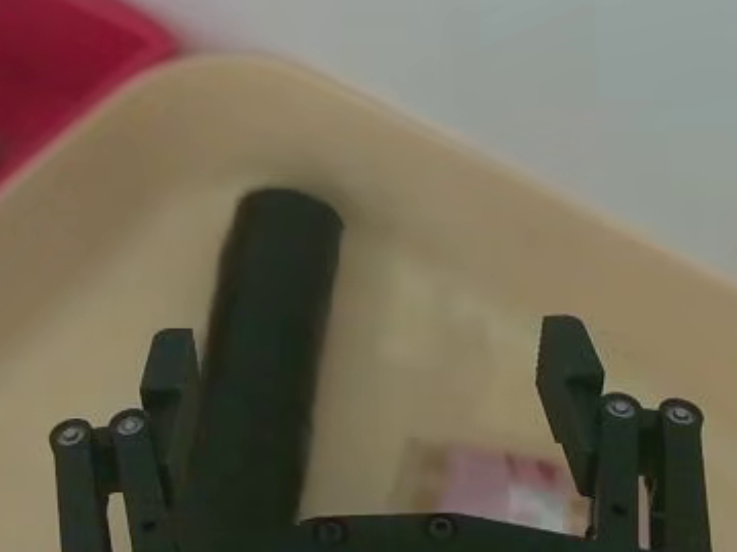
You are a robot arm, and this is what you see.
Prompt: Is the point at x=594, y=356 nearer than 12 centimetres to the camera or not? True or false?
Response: false

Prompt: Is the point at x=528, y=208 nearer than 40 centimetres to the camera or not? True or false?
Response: true

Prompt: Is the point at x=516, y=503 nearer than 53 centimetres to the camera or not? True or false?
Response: true

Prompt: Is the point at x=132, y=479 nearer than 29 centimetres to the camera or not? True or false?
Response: true

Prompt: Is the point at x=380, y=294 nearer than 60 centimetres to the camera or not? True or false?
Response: true

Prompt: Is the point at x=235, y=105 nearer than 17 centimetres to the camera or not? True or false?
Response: false

